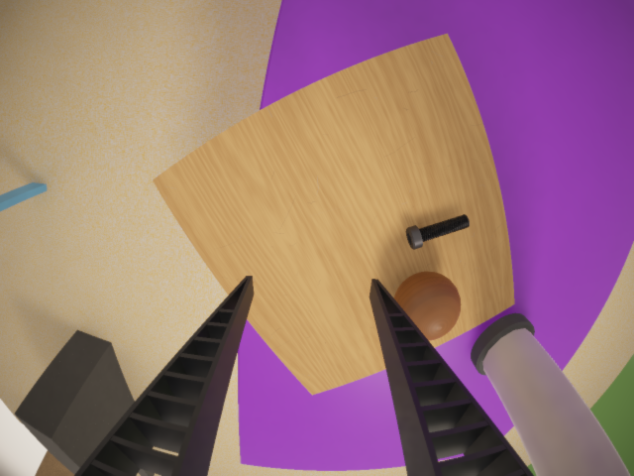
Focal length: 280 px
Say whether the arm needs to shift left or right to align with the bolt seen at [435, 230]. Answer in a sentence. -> For alignment with the bolt seen at [435, 230], the direction of travel is right.
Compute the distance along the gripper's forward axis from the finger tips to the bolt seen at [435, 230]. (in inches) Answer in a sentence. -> Moving straight along its axis, the tool tip reaches the level of the bolt seen at [435, 230] after 3.6in.
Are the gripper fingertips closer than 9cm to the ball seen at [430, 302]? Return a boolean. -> False
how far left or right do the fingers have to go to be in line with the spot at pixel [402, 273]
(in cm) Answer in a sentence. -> In the left-right direction, the spot at pixel [402, 273] is displaced from the claw by 7.8cm right.
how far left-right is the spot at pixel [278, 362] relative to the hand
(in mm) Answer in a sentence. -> Measured sideways from the fingers, the position of the spot at pixel [278, 362] is 38mm left.
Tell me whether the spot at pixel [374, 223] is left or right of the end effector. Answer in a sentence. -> In this image, the spot at pixel [374, 223] sits on the gripper's right.
